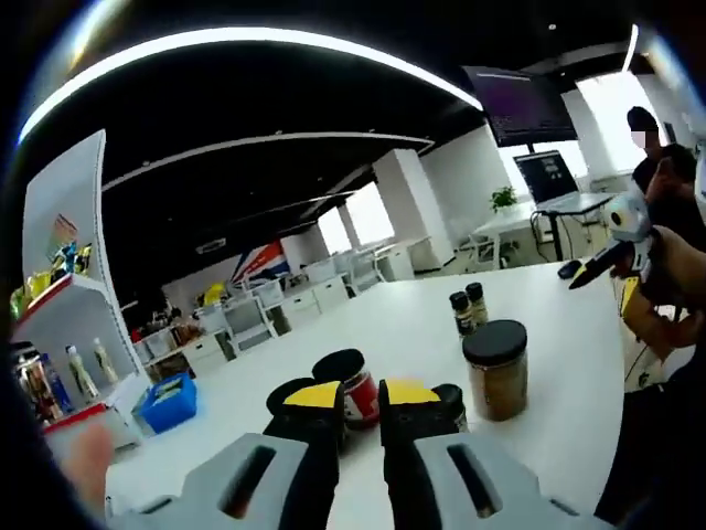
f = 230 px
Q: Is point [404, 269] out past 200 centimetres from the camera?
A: yes
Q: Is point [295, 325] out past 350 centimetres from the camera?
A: no
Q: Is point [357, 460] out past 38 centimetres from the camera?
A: no
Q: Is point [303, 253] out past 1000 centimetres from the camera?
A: no
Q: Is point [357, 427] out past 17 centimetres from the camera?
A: yes
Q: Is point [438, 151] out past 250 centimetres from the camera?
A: yes
